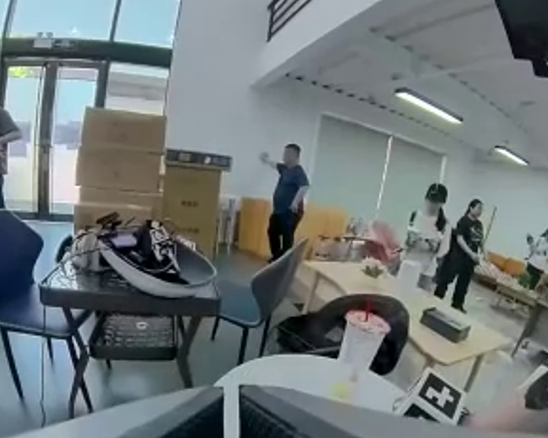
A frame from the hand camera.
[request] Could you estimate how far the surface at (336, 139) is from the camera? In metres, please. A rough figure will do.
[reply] Maybe 4.60 metres.
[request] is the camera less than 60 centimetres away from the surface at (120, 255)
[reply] no
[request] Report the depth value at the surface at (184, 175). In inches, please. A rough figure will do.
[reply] The surface at (184, 175) sits about 104 inches away.
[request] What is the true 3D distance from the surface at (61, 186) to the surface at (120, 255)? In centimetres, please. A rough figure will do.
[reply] 382 centimetres
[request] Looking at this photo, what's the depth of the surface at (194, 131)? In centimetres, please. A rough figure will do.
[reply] About 382 centimetres.
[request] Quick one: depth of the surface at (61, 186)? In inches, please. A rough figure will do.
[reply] I'd say 139 inches.
